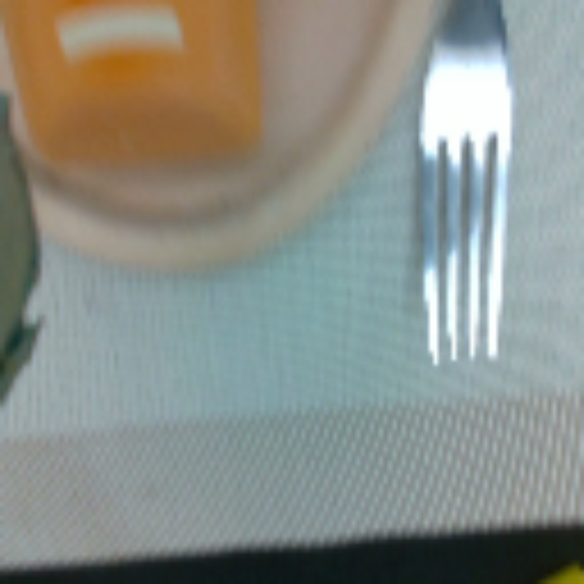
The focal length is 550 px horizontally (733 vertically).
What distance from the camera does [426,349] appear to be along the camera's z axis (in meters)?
0.175

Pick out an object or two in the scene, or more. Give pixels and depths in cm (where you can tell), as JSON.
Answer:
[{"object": "fork", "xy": [463, 207], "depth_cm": 15.9}, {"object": "bread", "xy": [161, 79]}, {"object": "plate", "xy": [253, 216], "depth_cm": 15.9}]

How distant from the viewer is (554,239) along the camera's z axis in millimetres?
162

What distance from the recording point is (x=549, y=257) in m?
0.164

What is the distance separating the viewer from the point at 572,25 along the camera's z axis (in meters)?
0.143

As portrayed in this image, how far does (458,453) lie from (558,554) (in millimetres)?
51

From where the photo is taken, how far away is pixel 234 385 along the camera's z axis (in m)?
0.181

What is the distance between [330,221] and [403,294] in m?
0.029

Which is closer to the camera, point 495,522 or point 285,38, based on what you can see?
point 285,38

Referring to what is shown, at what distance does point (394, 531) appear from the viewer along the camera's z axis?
0.200 meters

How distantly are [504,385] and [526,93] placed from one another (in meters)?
0.069

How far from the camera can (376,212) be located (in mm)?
160

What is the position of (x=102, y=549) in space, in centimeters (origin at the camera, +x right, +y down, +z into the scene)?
(-6.9, 6.9, 20.4)

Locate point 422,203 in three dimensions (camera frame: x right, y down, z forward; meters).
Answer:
(0.037, -0.020, 0.159)

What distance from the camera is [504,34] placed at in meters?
0.143

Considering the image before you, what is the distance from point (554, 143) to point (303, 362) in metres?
0.086
